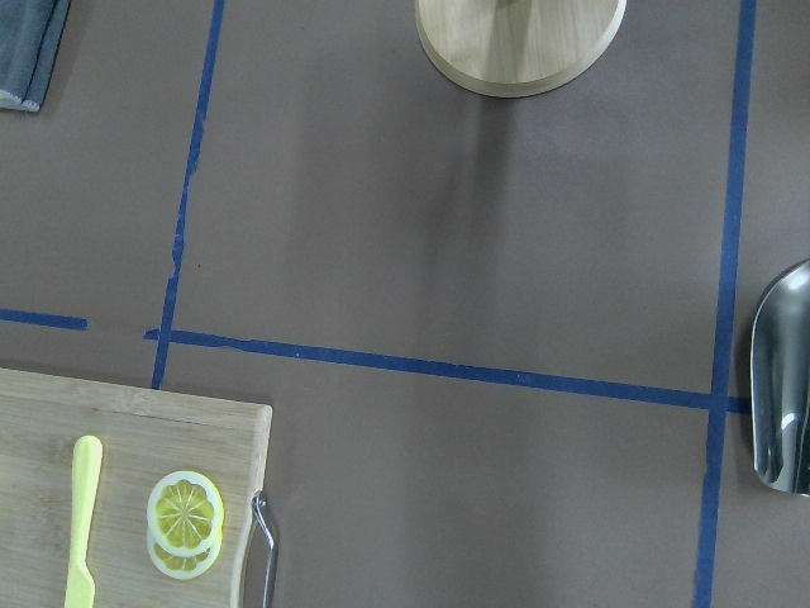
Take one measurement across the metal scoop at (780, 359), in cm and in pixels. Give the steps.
True span: about 12.9 cm
Edge pixels: (780, 278), (780, 489)
Span in pixels = 489 - 278 = 211 px
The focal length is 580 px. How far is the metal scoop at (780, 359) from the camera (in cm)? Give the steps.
Distance from the camera = focal length * true span / span in pixels = 580 * 12.9 / 211 = 35.5 cm
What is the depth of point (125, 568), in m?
0.427
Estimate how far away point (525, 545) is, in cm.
39.0
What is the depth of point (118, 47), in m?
0.502
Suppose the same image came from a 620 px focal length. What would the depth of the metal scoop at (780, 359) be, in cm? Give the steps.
Distance from the camera = focal length * true span / span in pixels = 620 * 12.9 / 211 = 37.9 cm
